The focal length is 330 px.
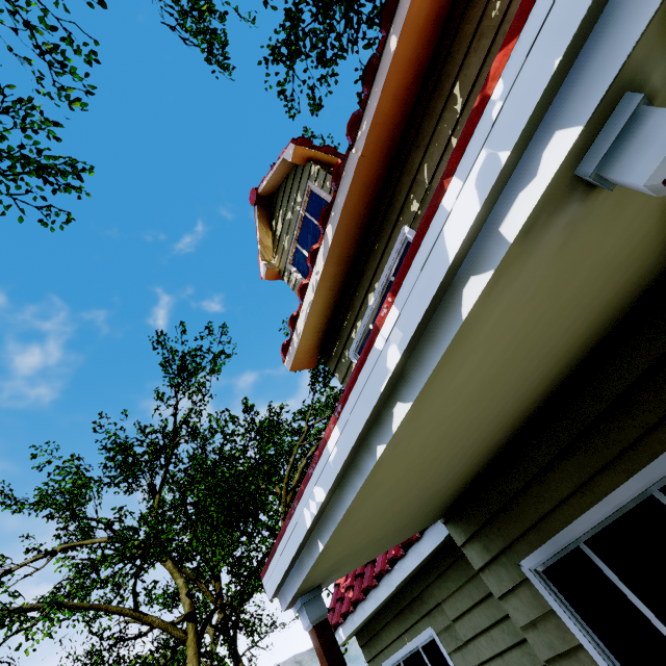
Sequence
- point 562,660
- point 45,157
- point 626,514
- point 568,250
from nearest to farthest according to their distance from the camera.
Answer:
point 568,250 → point 626,514 → point 562,660 → point 45,157

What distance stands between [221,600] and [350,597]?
2058 centimetres

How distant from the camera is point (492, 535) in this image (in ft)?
10.6

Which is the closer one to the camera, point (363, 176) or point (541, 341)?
point (541, 341)

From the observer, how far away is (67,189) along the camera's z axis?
8.13 metres

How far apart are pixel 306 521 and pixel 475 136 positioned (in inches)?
84.5

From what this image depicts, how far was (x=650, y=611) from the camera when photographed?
91.9 inches

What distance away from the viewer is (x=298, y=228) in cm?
597

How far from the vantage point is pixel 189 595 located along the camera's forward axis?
48.8ft

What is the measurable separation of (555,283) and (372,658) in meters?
8.06

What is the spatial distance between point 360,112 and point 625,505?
14.6 ft

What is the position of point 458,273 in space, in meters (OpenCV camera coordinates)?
(0.45, -0.21, 1.18)

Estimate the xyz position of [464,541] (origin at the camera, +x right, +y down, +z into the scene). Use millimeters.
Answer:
(1384, 2194, 3502)

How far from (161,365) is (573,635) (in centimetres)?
1881

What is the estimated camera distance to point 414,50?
339 cm

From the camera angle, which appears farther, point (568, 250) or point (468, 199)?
point (568, 250)

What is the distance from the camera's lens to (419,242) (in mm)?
1238

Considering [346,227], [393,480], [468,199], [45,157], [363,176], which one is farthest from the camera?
[45,157]

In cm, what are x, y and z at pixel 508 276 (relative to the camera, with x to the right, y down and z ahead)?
(60, -19, 114)

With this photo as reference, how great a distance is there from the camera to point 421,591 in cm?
522

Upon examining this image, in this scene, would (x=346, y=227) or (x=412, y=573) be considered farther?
(x=412, y=573)

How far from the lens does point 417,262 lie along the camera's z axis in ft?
4.10

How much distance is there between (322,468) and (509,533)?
235 cm
